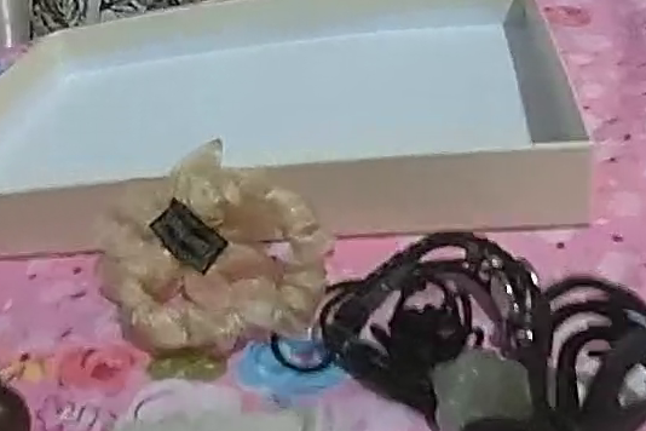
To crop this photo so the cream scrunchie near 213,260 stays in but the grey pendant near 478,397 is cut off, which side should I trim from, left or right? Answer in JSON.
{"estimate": "right"}

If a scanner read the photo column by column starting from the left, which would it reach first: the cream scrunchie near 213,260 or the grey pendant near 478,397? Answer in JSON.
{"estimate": "the cream scrunchie"}

